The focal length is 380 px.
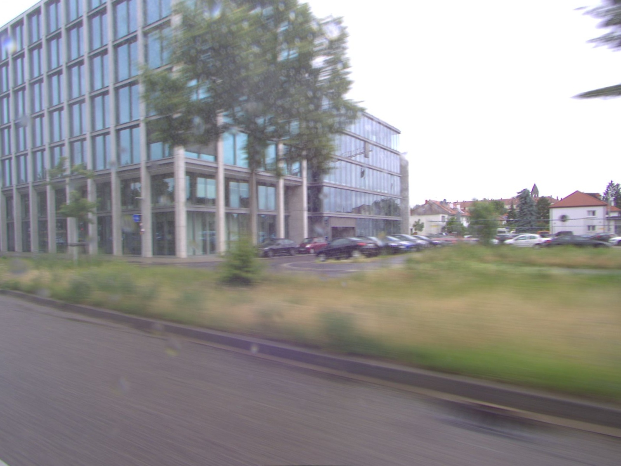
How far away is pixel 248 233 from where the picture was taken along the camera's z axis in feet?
35.3

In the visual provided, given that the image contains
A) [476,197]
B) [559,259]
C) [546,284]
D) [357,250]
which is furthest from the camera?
[476,197]

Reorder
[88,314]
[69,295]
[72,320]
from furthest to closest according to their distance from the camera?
[69,295] → [88,314] → [72,320]

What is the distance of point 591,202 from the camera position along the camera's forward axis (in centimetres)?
7179

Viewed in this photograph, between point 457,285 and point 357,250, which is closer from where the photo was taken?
point 457,285

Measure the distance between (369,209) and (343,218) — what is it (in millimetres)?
7514

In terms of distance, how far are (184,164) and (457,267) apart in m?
22.9

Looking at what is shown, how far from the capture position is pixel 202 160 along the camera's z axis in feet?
101

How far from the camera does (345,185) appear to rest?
48969mm

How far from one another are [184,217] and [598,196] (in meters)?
77.8

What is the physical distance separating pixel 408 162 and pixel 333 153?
59.2 meters

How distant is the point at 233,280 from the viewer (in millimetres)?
10573

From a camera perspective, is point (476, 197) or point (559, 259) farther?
point (476, 197)

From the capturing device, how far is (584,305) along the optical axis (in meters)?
7.01

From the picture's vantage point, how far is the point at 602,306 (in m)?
6.86

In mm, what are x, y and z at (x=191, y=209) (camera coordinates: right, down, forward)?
(-9897, -1905, 31704)

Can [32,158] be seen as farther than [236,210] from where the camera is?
Yes

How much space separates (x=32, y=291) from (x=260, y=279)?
6055mm

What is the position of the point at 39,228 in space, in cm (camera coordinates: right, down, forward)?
(-2942, -43, 4102)

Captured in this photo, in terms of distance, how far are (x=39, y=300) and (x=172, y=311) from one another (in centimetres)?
503

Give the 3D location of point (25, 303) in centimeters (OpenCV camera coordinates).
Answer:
(-691, 163, 913)

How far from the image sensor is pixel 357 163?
51363mm

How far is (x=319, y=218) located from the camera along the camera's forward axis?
45.4 meters
